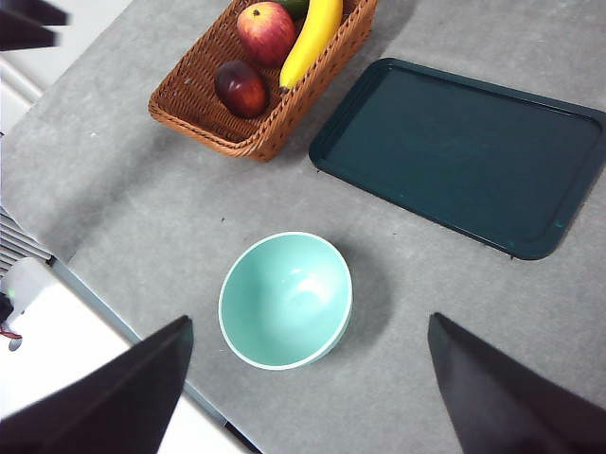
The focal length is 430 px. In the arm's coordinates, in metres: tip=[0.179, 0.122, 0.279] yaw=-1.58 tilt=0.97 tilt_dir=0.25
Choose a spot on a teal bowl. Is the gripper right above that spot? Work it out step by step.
Teal bowl: at (285, 300)
Spot straight below the gripper: (426, 429)
Gap right in the image ≈ -0.115 m
Gap up in the image ≈ 0.114 m
Image right, in the arm's axes = (cos(yaw), sin(yaw)) = (cos(-1.58), sin(-1.58)) = (-0.009, -1.000)
Image up, in the arm's axes = (-sin(yaw), cos(yaw)) = (1.000, -0.009)
Move = gap right * image right + gap up * image up = -0.115 * (-0.009, -1.000) + 0.114 * (1.000, -0.009) = (0.115, 0.114) m
Goal = tip + move = (0.179, 0.122) + (0.115, 0.114) = (0.294, 0.236) m
Length of the move = sqrt(0.115^2 + 0.114^2) = 0.162 m
Lined up (within 0.02 m)? 0.162 >= 0.02, so no
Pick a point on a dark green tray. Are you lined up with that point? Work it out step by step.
Dark green tray: at (497, 163)
Spot straight below the gripper: (426, 429)
Gap right in the image ≈ 0.097 m
Gap up in the image ≈ 0.223 m
Image right, in the arm's axes = (cos(yaw), sin(yaw)) = (cos(-1.58), sin(-1.58)) = (-0.009, -1.000)
Image up, in the arm's axes = (-sin(yaw), cos(yaw)) = (1.000, -0.009)
Move = gap right * image right + gap up * image up = 0.097 * (-0.009, -1.000) + 0.223 * (1.000, -0.009) = (0.222, -0.099) m
Goal = tip + move = (0.179, 0.122) + (0.222, -0.099) = (0.401, 0.023) m
Length of the move = sqrt(0.222^2 + (-0.099)^2) = 0.243 m
Lined up (within 0.02 m)? 0.243 >= 0.02, so no
